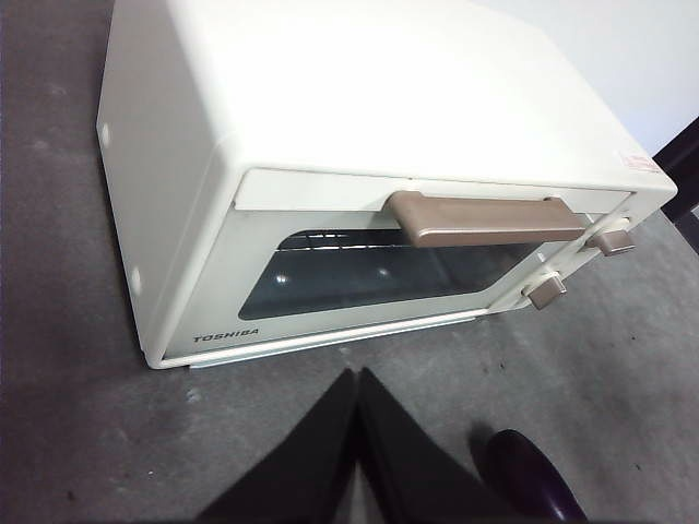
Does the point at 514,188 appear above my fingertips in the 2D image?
yes

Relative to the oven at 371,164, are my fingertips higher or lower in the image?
lower

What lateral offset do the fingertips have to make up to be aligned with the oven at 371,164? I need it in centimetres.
right: 0.5

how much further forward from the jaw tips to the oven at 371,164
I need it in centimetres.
10.8

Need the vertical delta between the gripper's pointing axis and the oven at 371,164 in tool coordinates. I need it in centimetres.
up: 3.6

